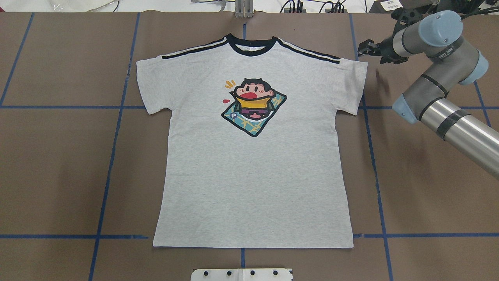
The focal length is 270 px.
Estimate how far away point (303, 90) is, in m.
0.925
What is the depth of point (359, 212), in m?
0.787
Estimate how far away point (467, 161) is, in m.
0.849
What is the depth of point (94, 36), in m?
0.990
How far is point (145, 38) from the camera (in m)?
0.984
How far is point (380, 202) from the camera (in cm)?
79.3
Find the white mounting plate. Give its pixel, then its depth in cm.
(219, 274), 70.8 cm
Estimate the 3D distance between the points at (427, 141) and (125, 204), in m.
0.939
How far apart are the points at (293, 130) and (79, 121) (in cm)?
68.4
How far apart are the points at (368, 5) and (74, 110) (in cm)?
123.4
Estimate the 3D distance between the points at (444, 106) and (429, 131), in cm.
28.2
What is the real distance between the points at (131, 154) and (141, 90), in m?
0.225
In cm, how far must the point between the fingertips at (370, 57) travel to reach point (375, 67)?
5.7
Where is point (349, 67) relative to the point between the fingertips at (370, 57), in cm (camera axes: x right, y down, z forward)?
-6.0, 2.7, 3.1
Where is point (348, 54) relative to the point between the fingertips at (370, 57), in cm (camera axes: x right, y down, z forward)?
-5.3, -2.8, 5.9
